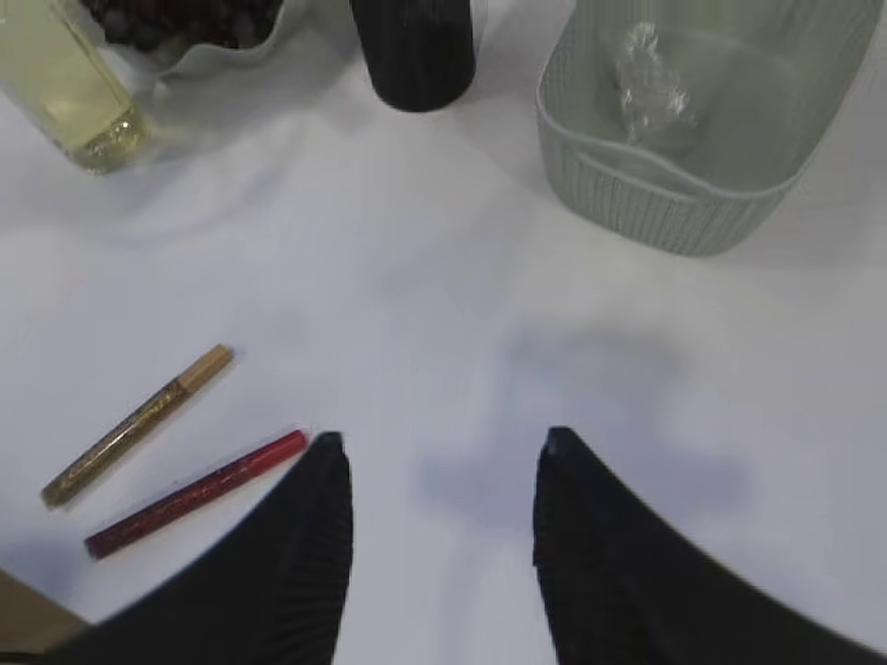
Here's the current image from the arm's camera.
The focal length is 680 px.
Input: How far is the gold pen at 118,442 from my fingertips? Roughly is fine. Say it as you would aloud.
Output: fourteen inches
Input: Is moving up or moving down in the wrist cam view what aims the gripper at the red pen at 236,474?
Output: down
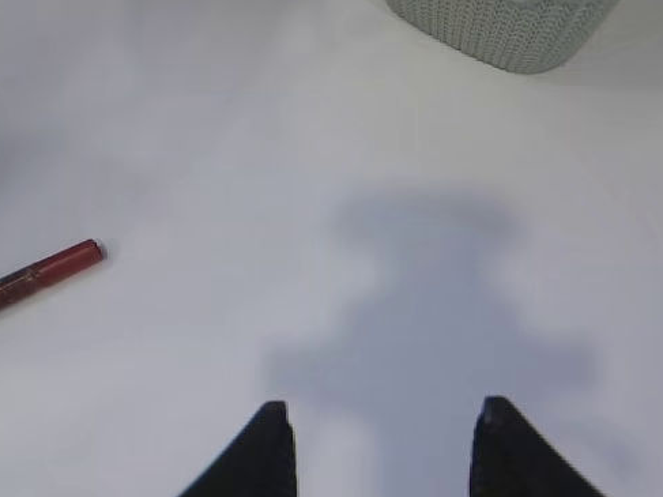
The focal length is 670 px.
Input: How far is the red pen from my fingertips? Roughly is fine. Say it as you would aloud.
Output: twelve inches
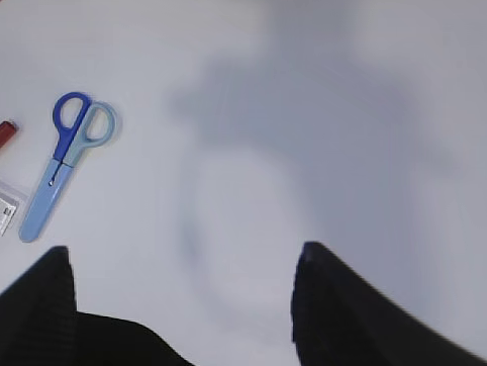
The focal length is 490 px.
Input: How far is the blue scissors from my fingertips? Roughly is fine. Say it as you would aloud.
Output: eleven inches
